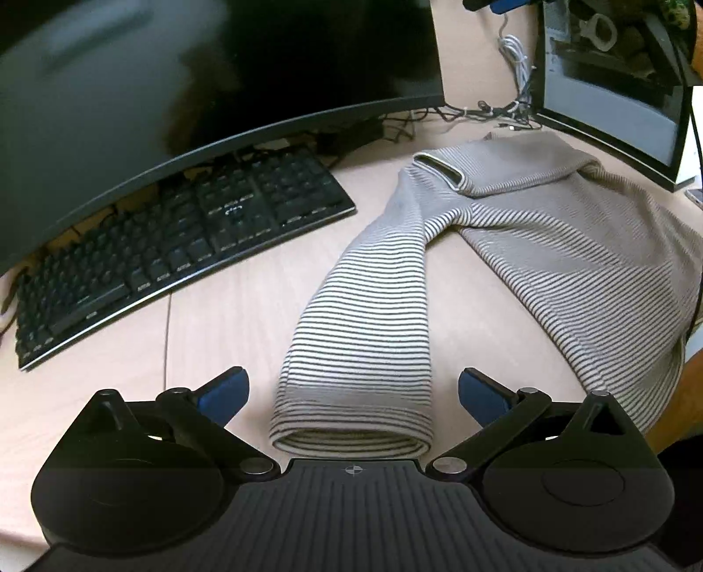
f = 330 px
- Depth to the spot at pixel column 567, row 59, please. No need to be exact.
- 42 cm
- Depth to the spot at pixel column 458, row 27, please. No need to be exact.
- 46 cm
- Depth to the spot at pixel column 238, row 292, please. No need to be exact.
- 27 cm
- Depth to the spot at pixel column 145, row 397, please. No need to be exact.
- 19 cm
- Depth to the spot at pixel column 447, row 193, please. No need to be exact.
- 32 cm
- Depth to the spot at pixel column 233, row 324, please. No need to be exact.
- 24 cm
